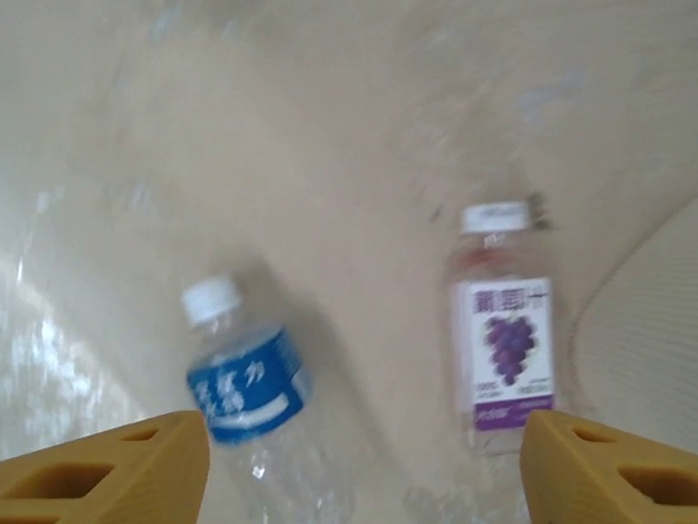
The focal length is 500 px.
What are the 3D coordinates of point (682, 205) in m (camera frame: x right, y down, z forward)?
(0.247, -0.042, 0.359)

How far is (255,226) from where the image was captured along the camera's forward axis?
0.33m

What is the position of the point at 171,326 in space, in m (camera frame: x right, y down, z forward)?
(-0.114, 0.042, 0.324)

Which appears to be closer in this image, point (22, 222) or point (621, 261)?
point (22, 222)

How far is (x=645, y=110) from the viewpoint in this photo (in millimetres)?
352

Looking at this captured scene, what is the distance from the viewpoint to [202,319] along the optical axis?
0.28 meters

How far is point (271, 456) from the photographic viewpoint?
33.4 centimetres

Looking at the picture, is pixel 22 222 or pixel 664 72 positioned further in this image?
pixel 664 72

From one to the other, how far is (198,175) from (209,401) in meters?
0.14

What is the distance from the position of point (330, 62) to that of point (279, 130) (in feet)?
0.19

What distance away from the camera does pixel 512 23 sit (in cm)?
33.8

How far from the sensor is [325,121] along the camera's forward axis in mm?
328

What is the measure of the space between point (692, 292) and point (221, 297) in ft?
0.81

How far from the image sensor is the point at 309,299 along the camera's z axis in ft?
1.09

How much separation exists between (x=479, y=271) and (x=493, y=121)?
105mm

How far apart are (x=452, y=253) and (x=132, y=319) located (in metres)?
0.21

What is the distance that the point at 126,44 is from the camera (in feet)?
1.02

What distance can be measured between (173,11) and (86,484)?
1.037 ft

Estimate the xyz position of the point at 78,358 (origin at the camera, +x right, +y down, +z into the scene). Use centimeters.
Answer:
(-17.2, 6.1, 31.8)

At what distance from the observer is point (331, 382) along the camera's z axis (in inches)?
13.27
